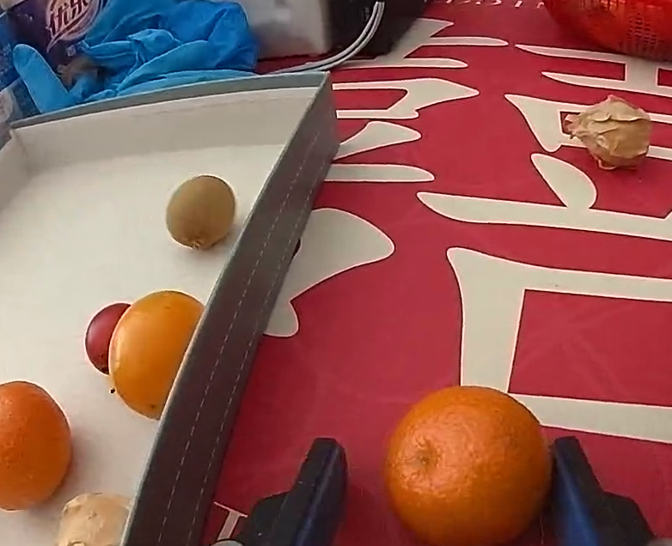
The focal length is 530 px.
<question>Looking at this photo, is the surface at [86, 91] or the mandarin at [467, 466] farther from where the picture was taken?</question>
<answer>the surface at [86, 91]</answer>
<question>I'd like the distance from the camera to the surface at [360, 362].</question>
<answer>approx. 15.1 cm</answer>
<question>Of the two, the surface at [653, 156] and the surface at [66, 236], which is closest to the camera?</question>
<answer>the surface at [653, 156]</answer>
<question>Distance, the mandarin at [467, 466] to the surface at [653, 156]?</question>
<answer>approx. 17.0 cm</answer>
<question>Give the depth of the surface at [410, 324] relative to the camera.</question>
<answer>approx. 15.7 cm</answer>
